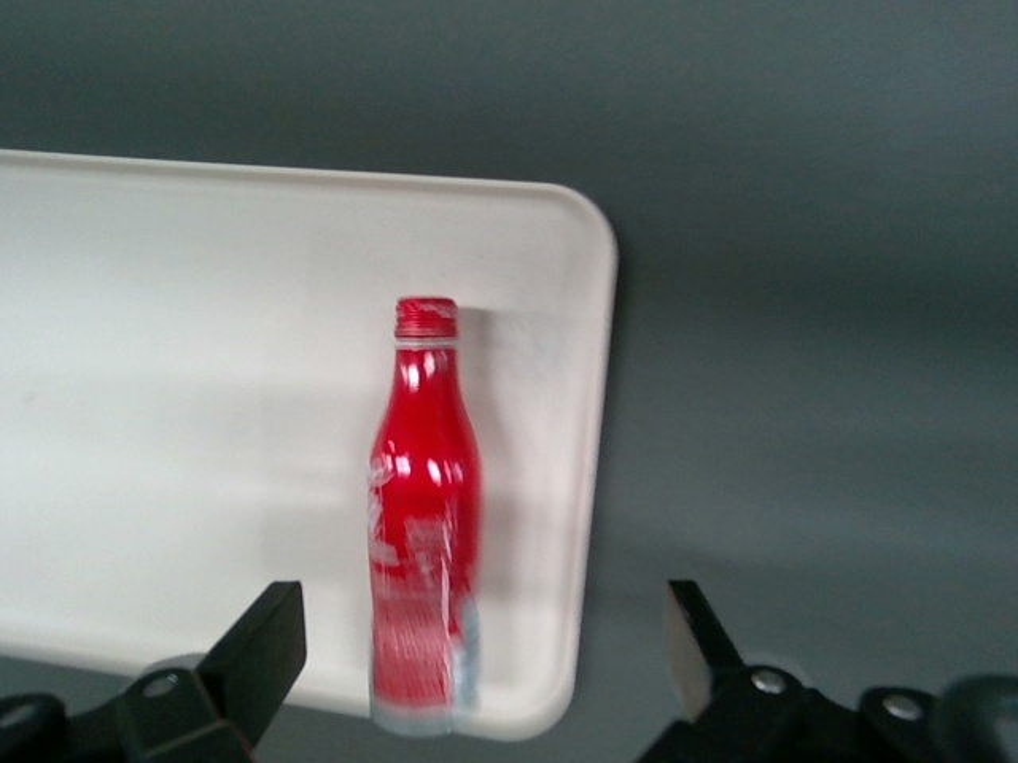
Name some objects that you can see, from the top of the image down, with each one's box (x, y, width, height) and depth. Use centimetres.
- white tray: [0, 151, 616, 588], 32.7 cm
- red bottle: [369, 297, 111, 437], 27.3 cm

